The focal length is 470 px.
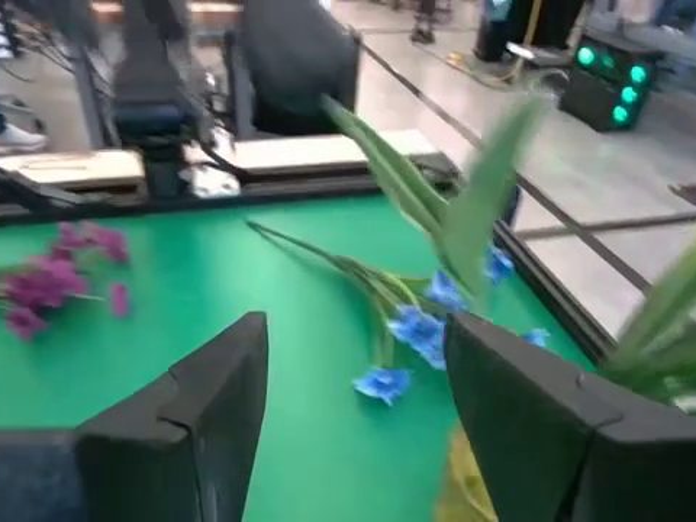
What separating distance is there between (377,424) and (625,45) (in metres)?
3.213

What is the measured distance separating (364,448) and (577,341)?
21.9cm

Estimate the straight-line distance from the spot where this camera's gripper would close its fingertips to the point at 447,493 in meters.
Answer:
0.216

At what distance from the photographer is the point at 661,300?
19.0cm

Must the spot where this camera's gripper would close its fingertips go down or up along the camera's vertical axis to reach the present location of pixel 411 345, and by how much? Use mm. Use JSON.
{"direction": "down", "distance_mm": 49}

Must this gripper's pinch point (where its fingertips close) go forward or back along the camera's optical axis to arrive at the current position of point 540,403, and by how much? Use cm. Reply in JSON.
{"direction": "back", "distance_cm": 3.8}

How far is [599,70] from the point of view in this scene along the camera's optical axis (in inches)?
116.64

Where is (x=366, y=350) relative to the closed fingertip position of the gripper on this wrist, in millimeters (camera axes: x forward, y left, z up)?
(293, -14, -58)

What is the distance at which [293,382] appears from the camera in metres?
0.371

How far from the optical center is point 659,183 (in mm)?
2495

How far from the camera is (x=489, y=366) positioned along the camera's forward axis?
8.6cm

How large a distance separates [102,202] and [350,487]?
41.3 centimetres

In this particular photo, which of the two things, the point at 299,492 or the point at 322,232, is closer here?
the point at 299,492

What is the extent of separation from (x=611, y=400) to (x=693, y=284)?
0.142 meters

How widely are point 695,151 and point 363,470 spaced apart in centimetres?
325.9

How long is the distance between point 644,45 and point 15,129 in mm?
3508

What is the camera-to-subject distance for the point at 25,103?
8.711ft

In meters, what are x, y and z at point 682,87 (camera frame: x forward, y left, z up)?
(2.955, -1.974, 1.030)

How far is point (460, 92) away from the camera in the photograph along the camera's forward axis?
3.402m

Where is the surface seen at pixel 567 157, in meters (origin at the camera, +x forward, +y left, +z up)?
(2.680, -1.195, 0.569)

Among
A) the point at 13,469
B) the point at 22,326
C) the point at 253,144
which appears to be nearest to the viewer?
the point at 13,469

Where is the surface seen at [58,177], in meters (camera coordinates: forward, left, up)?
(0.568, 0.371, 0.107)

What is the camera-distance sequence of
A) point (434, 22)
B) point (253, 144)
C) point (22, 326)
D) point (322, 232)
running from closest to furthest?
point (22, 326), point (322, 232), point (253, 144), point (434, 22)

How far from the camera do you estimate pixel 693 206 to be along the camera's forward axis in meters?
2.331

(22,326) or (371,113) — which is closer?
(22,326)

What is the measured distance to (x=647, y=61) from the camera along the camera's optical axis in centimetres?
276.4

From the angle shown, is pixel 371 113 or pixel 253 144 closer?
pixel 253 144
